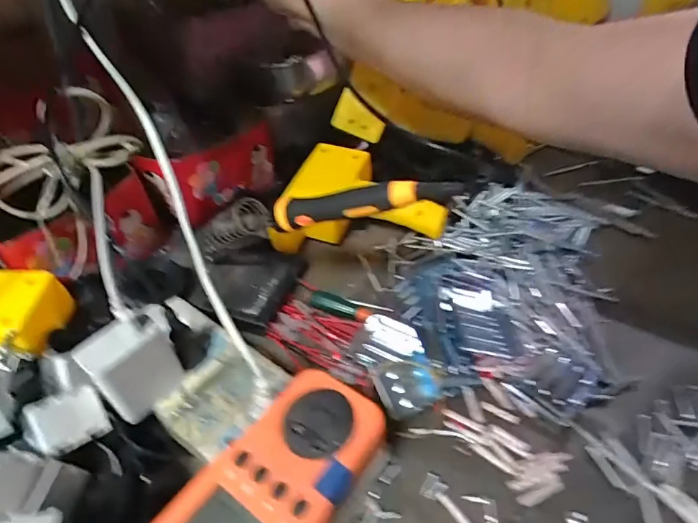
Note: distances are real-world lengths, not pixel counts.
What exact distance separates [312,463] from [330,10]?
338mm

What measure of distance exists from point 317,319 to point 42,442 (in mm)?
204

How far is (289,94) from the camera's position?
1.650 ft

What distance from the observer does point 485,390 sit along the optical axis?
325mm

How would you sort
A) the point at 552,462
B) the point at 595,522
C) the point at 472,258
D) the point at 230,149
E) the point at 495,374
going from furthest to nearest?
the point at 230,149 → the point at 472,258 → the point at 495,374 → the point at 552,462 → the point at 595,522

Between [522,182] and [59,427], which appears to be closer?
[59,427]

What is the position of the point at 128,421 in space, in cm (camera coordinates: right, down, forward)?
(-14.5, 10.5, 29.0)

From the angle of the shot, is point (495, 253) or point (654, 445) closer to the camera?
point (654, 445)

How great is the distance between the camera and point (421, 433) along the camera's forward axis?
0.306m

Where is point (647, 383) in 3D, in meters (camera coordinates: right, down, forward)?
(0.218, 0.089, 0.322)

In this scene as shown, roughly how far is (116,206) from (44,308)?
11.1 centimetres

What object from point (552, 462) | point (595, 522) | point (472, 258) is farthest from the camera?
point (472, 258)

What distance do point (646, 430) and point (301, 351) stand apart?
251 millimetres

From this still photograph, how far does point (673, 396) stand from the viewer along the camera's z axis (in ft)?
1.025

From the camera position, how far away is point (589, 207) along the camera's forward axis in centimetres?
48.1

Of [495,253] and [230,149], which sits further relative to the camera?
[230,149]

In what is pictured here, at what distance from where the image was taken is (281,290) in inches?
15.85

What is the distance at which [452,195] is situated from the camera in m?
0.492

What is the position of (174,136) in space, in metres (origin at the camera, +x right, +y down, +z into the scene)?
(-0.177, -0.126, 0.446)

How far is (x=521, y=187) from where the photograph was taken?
1.642 ft

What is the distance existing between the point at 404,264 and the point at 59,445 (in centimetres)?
29.4

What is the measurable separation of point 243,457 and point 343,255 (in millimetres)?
238

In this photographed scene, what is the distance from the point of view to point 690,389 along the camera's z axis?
314mm
